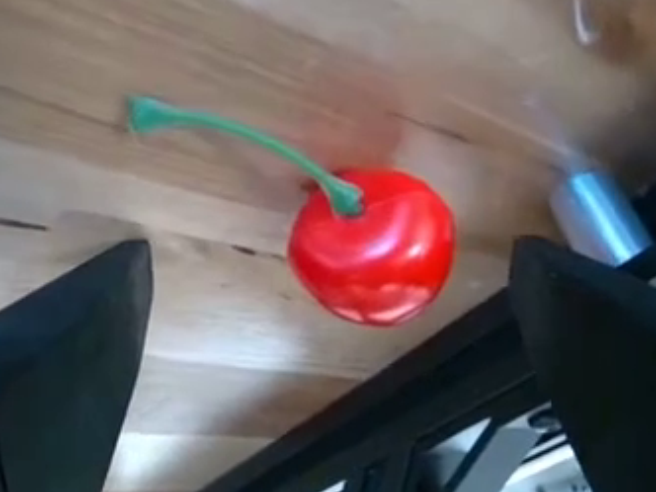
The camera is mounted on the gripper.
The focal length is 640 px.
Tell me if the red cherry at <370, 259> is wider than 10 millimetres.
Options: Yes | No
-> Yes
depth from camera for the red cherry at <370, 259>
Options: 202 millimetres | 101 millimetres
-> 101 millimetres
